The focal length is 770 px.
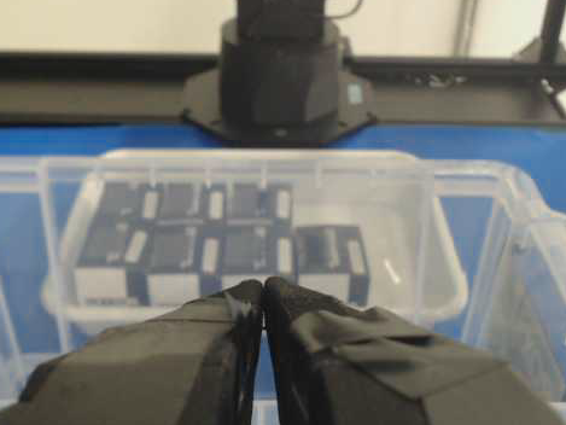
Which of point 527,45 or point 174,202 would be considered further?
point 527,45

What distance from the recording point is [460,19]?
83.92 inches

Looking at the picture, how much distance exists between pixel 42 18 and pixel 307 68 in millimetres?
1410

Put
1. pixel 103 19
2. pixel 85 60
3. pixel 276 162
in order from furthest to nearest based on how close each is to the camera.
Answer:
pixel 103 19
pixel 85 60
pixel 276 162

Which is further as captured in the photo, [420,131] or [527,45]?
[527,45]

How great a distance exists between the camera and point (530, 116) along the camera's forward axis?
3.236 feet

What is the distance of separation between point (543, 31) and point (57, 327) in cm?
89.9

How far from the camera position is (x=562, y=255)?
0.366 meters

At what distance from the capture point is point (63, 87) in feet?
3.263

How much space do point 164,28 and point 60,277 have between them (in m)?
1.675

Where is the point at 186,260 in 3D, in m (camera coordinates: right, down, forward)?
(-0.060, 0.030, 0.475)

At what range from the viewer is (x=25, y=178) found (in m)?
0.434

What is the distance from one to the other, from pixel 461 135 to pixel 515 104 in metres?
0.170

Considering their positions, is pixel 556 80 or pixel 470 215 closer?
pixel 470 215

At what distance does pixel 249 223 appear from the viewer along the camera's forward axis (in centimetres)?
46.5

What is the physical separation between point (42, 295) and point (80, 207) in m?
0.065

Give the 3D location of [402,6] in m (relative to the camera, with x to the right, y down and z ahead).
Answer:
(0.327, -0.563, 2.112)

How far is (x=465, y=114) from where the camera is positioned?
983 mm

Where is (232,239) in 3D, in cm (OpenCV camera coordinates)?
(-3.1, 1.7, 47.0)

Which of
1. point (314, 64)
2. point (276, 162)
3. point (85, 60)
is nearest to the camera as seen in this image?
point (276, 162)

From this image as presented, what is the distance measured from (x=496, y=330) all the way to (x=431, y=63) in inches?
28.45

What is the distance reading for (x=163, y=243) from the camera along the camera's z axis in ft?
1.534

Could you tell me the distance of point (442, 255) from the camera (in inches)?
18.26
